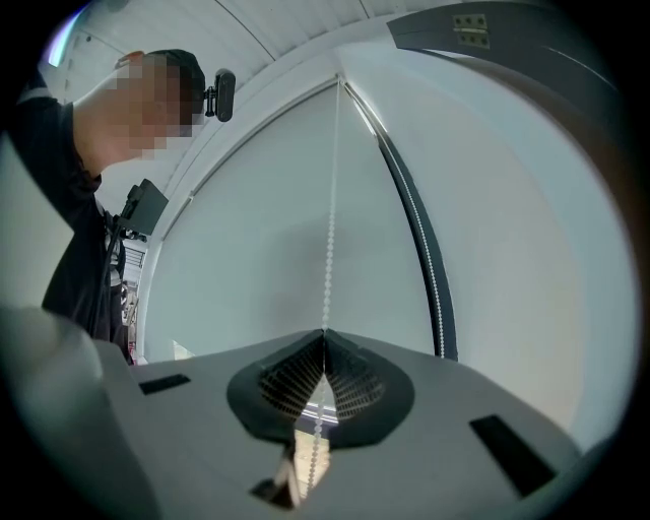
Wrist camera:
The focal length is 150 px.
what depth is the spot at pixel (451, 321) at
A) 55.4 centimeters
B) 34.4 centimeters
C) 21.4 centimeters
C)
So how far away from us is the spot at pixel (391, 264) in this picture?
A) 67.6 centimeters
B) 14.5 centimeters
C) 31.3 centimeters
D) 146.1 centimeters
C)
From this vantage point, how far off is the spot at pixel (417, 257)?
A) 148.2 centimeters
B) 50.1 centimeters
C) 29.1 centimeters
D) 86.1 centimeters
C)
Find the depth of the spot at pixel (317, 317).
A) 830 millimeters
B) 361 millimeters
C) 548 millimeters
B)
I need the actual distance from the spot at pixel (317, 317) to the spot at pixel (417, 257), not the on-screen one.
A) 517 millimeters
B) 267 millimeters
B)
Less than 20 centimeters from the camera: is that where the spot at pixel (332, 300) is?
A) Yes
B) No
B)
